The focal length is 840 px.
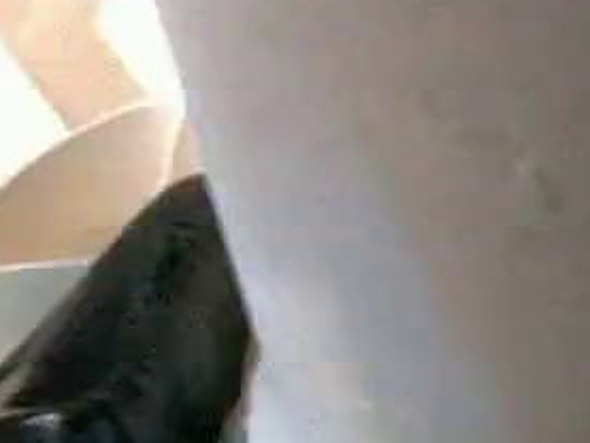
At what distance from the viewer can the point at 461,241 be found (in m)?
0.051

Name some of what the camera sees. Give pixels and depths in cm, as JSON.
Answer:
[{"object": "leg", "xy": [556, 73], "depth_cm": 4.3}]

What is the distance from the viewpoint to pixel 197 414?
0.079 metres

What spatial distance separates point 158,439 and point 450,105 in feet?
0.135

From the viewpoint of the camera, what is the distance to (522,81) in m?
0.044

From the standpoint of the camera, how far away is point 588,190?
47 mm

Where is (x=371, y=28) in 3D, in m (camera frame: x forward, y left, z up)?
(0.045, -0.004, 0.010)

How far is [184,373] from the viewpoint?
0.077m

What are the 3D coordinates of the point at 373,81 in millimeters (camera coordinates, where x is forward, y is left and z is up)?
(47, -4, 8)

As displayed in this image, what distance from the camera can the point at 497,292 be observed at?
53 mm

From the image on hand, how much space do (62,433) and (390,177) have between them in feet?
0.107

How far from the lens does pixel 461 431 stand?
6.2 centimetres

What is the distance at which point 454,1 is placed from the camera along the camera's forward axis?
4.2 cm
